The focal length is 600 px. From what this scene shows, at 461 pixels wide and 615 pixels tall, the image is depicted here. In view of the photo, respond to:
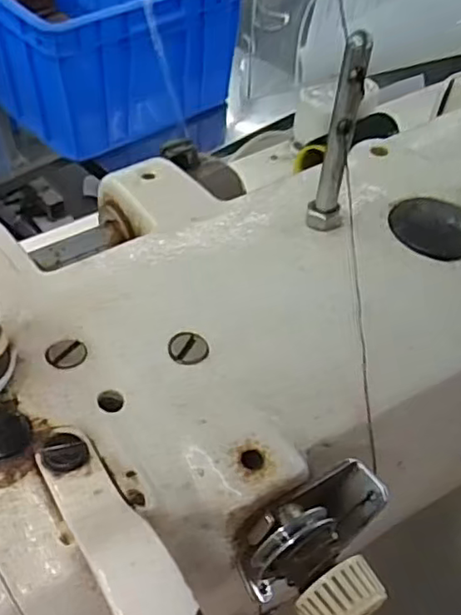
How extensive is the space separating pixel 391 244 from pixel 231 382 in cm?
5.4

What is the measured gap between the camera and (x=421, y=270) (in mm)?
139

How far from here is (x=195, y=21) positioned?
3.762 ft

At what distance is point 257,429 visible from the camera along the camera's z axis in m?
0.106

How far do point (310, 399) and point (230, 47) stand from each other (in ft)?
3.882

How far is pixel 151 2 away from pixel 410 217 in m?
0.999

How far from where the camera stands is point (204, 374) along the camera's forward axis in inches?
4.49

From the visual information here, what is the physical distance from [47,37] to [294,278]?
0.966 m

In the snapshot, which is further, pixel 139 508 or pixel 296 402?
pixel 296 402

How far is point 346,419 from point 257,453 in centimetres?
2.1

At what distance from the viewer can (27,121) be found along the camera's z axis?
117.6 cm

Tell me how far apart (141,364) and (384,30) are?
528 millimetres

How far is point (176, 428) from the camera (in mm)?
106

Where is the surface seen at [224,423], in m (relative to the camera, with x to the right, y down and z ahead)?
(-0.001, 0.022, 0.107)

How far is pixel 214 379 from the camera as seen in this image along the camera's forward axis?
11.3 centimetres

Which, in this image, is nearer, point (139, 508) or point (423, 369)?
point (139, 508)

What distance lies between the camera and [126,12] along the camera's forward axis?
3.357 ft

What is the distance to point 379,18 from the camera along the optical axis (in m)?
0.566

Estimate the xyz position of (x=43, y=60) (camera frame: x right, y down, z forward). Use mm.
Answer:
(-286, -353, 1004)

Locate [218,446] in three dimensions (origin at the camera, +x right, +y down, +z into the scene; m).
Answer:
(-0.002, 0.025, 0.104)
